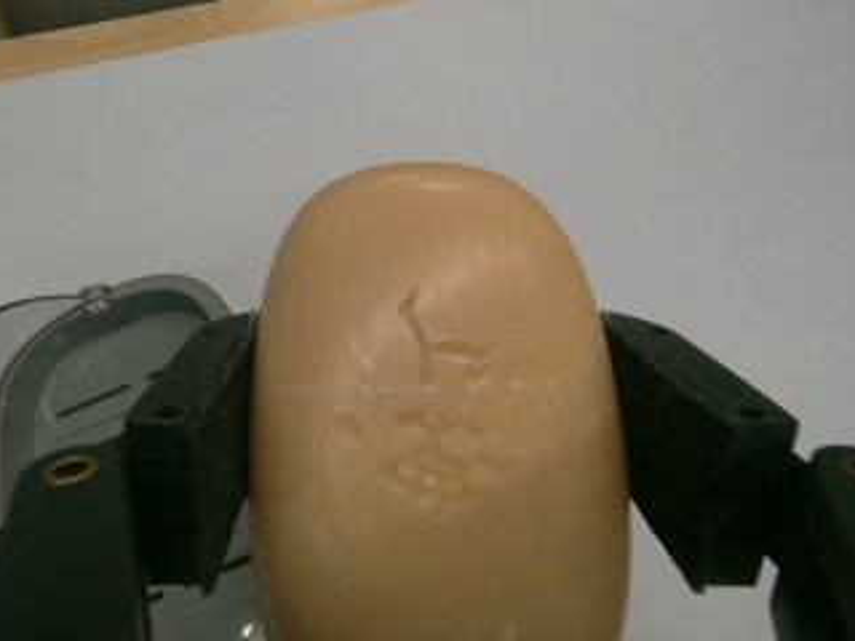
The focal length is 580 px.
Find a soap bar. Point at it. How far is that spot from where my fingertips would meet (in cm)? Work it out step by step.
Where the fingertips would meet: pixel (415, 359), depth ~ 11.4 cm
Soap bar: pixel (439, 490), depth ~ 7.1 cm
Forward = object depth - fingertip depth = 7.1 - 11.4 = -4.3 cm
Right of the fingertips ~ -0.1 cm
Down from the fingertips ~ 1.3 cm
Distance = sqrt(forward**2 + right**2 + down**2) = sqrt((-4.3)**2 + (-0.1)**2 + 1.3**2) = 4.5 cm
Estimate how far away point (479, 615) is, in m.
0.068
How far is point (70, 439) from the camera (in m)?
0.184
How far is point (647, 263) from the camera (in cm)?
27.2
